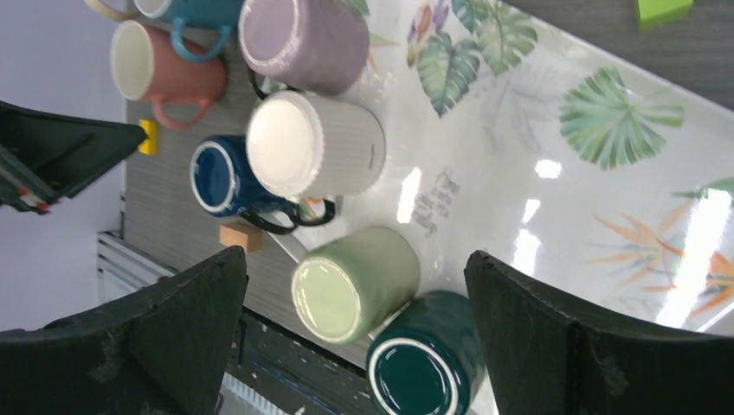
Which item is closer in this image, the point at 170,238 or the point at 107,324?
the point at 107,324

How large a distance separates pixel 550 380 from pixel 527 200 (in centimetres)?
23.6

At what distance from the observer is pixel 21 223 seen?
23.74 inches

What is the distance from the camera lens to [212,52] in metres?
0.41

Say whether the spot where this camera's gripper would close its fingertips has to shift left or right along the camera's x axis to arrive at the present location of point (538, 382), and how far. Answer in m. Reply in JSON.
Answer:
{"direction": "right", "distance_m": 0.045}

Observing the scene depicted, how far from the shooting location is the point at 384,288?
0.30 metres

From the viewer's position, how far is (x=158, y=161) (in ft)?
1.88

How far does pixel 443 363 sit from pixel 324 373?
227 mm

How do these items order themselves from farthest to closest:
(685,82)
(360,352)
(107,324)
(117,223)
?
(117,223), (360,352), (685,82), (107,324)

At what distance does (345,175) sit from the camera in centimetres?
31.9

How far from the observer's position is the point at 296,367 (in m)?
0.46

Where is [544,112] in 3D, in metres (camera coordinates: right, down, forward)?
(0.138, -0.076, 0.283)

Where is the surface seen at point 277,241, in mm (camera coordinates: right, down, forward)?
(-104, 36, 459)

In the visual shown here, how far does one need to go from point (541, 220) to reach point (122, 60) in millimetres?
465

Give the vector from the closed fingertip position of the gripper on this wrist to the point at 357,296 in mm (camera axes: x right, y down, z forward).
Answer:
(-1, 46, 134)

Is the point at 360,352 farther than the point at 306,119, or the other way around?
the point at 360,352

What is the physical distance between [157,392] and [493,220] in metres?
0.28

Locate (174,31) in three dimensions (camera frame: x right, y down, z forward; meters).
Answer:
(-0.191, -0.184, 0.377)

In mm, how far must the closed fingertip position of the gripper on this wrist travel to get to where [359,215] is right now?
232

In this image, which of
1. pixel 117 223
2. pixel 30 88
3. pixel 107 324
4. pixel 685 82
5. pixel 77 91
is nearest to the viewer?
pixel 107 324

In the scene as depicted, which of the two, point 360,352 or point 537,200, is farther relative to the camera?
point 360,352

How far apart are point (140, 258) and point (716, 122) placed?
0.73 metres

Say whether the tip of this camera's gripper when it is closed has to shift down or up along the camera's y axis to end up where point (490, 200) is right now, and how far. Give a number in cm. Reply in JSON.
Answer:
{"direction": "up", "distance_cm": 2.8}

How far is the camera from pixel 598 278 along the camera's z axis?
0.907 ft

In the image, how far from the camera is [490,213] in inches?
12.26

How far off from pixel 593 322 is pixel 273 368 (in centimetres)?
47.6

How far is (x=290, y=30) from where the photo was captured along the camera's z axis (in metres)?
0.29
